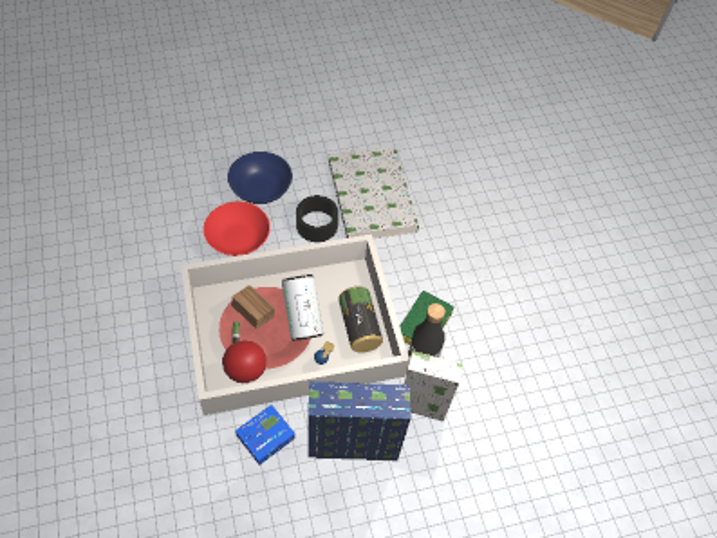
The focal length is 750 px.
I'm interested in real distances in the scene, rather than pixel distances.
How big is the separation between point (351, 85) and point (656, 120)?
775mm

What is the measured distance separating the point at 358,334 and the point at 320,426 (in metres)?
0.26

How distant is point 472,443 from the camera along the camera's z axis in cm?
141.8

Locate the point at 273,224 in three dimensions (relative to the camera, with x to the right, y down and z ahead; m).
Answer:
(-0.190, -0.099, 1.669)

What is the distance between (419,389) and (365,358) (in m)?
0.18

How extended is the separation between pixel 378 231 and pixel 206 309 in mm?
409

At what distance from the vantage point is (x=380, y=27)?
6.714ft

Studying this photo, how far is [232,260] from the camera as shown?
1.52m

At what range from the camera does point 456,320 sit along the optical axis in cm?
156.2

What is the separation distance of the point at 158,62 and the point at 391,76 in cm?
60.3

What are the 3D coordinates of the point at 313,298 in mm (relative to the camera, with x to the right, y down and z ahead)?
(-88, 58, 1444)

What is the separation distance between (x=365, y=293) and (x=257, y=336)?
0.24 m

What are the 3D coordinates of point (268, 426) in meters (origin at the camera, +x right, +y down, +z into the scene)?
(-0.168, 0.294, 1.383)

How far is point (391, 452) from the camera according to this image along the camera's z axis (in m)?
1.35

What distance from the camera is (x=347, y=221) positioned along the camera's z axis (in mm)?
1648

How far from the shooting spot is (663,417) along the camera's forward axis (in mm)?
1469

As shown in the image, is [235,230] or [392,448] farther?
[235,230]

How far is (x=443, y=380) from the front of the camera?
1.29 meters

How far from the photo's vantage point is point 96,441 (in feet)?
4.51
